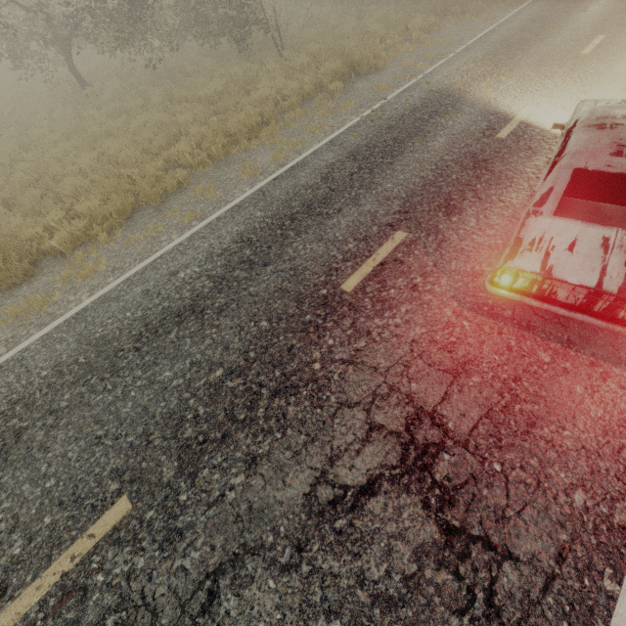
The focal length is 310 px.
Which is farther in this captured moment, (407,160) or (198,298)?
(407,160)

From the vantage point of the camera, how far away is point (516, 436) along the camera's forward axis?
3045mm

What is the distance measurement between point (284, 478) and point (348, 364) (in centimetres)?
141

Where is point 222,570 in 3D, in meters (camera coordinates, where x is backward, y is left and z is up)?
(-2.73, 0.79, -2.25)

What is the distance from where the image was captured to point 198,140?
9531 millimetres

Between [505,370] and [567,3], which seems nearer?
[505,370]

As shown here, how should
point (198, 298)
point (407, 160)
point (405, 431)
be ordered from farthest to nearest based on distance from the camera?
1. point (407, 160)
2. point (198, 298)
3. point (405, 431)

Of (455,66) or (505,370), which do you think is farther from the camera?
(455,66)

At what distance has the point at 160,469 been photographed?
334 centimetres

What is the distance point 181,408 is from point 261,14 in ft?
57.7

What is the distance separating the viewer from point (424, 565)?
2.57m

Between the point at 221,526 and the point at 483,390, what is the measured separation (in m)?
2.96

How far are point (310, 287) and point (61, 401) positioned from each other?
3.68 meters

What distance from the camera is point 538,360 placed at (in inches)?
136

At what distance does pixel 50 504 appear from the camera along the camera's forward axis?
3.31 m

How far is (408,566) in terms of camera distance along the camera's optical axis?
258cm

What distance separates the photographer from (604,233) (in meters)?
3.18

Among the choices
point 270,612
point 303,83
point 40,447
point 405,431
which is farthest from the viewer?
point 303,83

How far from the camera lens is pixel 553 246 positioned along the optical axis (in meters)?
3.24

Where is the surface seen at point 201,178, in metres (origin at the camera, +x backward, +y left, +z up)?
(-8.01, 2.84, 3.44)

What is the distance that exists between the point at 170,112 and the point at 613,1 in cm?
1548

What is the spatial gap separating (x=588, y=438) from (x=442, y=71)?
10.5 m
